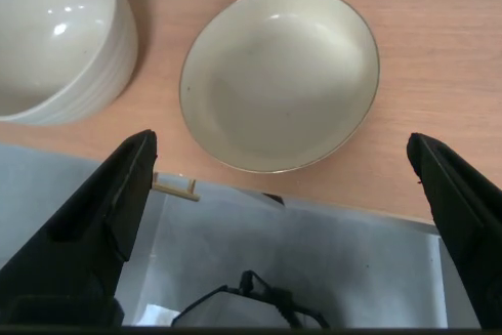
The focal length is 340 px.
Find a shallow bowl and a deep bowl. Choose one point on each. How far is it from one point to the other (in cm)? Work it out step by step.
Shallow bowl: pixel (282, 79), depth ≈ 26.5 cm
Deep bowl: pixel (41, 42), depth ≈ 30.3 cm
Difference across the image ≈ 21.8 cm
Depth difference = 30.3 − 26.5 = 3.8 cm
Straight-line distance = √(difference across the image² + depth difference²) = √(21.8² + 3.8²) = 22.1 cm
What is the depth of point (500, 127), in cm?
21.8
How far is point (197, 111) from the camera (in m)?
0.27
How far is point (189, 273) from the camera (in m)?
1.04
